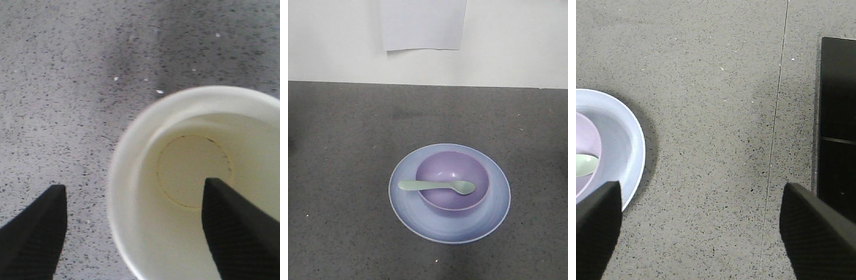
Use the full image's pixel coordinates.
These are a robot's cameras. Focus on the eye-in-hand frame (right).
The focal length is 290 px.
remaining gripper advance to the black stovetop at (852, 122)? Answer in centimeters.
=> 27.9 centimeters
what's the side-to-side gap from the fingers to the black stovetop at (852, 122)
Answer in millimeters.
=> 210 millimeters right
